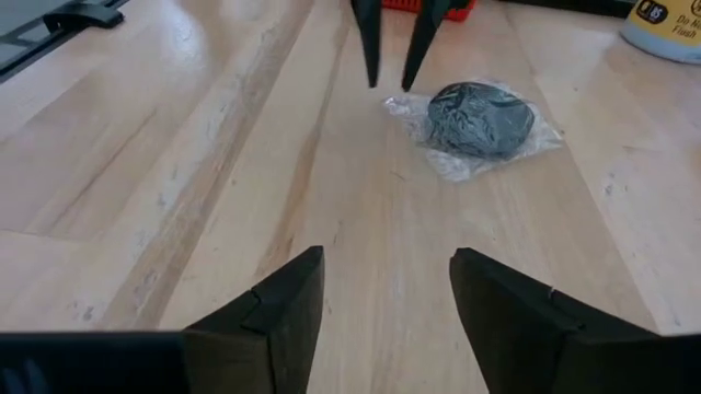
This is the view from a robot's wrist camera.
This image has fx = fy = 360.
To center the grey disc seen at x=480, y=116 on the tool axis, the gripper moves 7.7 centimetres to the right and 2.3 centimetres up.
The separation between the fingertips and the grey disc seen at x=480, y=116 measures 17.2 centimetres.
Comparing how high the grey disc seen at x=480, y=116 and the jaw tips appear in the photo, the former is higher.
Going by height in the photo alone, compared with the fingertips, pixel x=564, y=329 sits lower.
